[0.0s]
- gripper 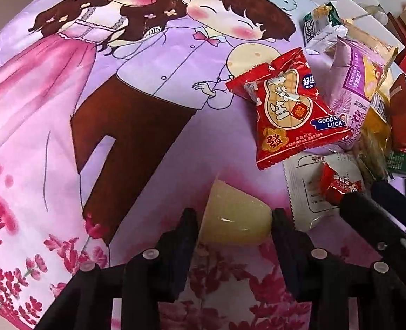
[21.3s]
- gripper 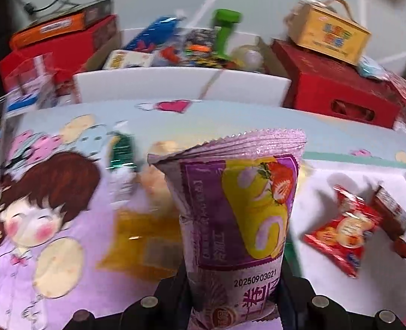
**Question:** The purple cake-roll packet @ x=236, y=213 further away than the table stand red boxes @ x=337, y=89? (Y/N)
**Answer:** N

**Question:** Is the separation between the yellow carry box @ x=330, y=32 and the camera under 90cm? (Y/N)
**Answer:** Y

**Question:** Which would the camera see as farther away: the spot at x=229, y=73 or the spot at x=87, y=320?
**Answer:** the spot at x=229, y=73

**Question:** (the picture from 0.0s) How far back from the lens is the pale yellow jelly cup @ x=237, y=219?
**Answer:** 9.5cm

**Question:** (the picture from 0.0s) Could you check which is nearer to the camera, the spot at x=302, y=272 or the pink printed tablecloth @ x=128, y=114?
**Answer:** the spot at x=302, y=272

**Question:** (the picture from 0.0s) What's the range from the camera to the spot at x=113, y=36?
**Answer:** 17.2cm

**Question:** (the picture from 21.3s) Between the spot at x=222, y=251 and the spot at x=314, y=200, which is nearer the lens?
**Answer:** the spot at x=222, y=251

